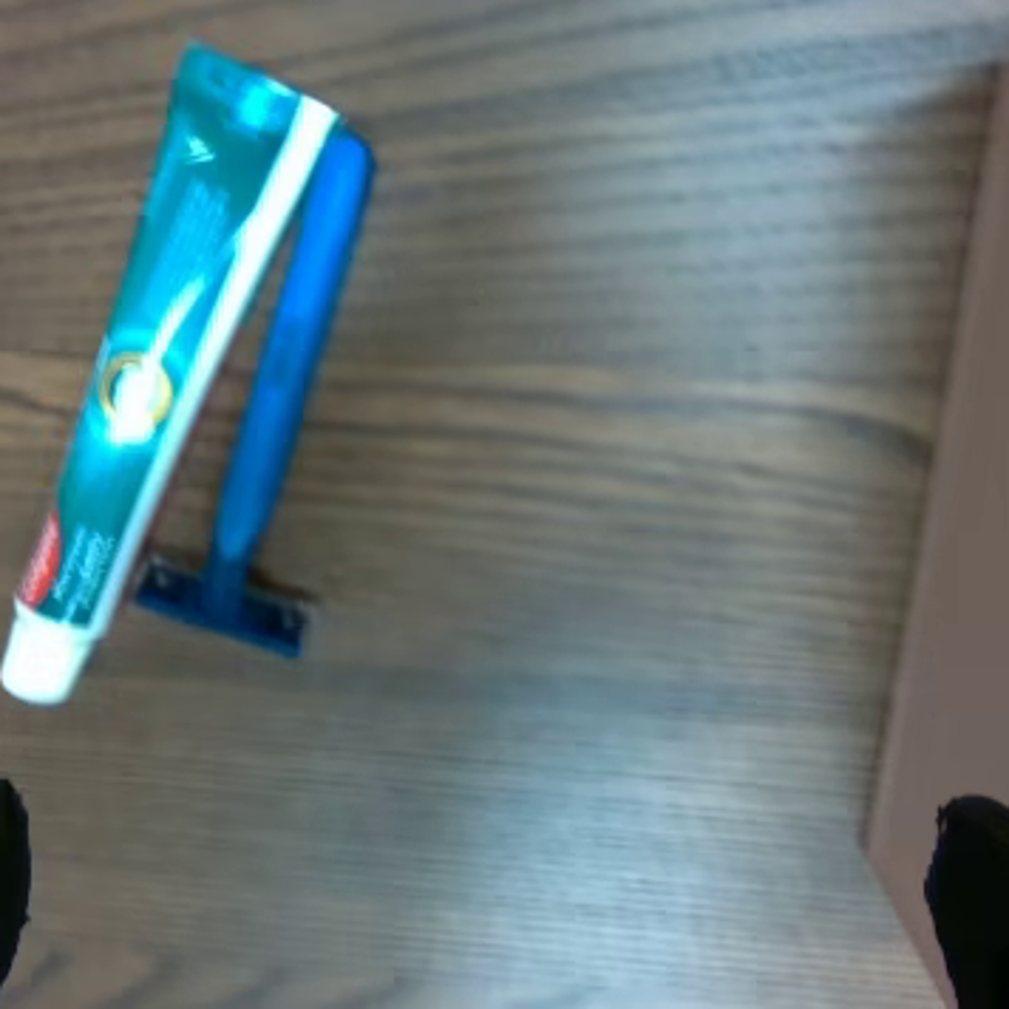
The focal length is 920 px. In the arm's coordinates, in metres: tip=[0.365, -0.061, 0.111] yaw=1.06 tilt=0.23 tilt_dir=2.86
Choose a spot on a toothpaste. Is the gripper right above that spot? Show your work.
Toothpaste: at (247, 128)
Spot straight below the gripper: (512, 531)
Offset right in the image: about -0.054 m
Offset up in the image: about 0.084 m
Image right, in the arm's axes = (cos(yaw), sin(yaw)) = (cos(1.06), sin(1.06)) = (0.489, 0.872)
Image up, in the arm's axes = (-sin(yaw), cos(yaw)) = (-0.872, 0.489)
Move = offset right * image right + offset up * image up = -0.054 * (0.489, 0.872) + 0.084 * (-0.872, 0.489) = (-0.100, -0.006) m
Target = tip + move = (0.365, -0.061) + (-0.100, -0.006) = (0.265, -0.067) m
Distance to move = sqrt((-0.100)^2 + (-0.006)^2) = 0.100 m
Lined up (within 0.02 m)? 0.100 >= 0.02, so no
